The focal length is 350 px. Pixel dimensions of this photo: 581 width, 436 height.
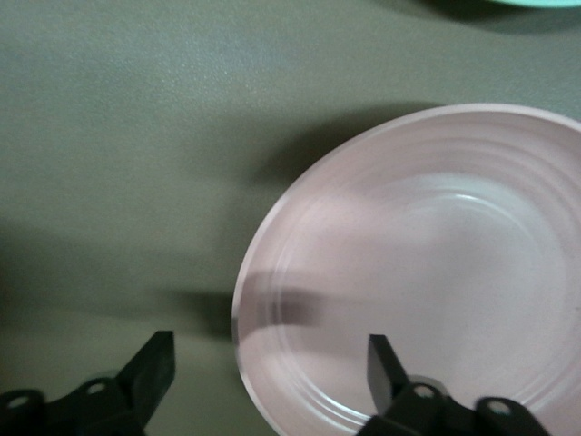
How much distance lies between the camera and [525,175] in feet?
0.535

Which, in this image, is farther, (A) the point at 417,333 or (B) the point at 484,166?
(A) the point at 417,333

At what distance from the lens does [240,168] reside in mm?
164

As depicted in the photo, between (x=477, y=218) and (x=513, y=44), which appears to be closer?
(x=513, y=44)

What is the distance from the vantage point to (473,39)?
0.147 m

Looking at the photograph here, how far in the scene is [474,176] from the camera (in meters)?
0.164

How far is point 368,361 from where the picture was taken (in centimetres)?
15.1

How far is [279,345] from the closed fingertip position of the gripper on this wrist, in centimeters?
1.9

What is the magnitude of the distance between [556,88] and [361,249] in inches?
4.37

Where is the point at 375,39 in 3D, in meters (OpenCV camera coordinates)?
(0.035, -0.077, 0.147)

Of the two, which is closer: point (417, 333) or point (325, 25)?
point (325, 25)

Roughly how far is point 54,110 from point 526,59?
0.207m

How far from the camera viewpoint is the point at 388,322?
18.7 centimetres

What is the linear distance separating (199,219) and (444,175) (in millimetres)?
118

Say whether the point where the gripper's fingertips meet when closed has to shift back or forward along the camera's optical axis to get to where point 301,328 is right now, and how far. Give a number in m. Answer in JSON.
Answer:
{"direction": "forward", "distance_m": 0.024}

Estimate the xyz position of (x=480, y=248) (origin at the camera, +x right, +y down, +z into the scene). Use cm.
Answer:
(9.3, 1.3, 17.5)

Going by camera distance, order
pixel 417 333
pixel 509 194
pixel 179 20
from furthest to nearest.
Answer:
pixel 417 333, pixel 509 194, pixel 179 20

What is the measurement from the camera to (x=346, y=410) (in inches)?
7.98

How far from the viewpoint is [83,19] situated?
0.475 feet

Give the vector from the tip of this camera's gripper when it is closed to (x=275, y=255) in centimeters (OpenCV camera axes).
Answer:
(0.2, -4.6, 0.3)

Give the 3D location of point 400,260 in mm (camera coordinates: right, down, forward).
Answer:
(54, 19, 176)

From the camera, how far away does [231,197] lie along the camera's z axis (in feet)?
0.550

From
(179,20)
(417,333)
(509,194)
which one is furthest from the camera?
(417,333)

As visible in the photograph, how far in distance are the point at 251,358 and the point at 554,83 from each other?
186 mm

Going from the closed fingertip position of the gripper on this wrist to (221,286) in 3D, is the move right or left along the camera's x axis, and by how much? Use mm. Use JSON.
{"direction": "left", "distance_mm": 27}

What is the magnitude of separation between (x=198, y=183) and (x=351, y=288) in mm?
93
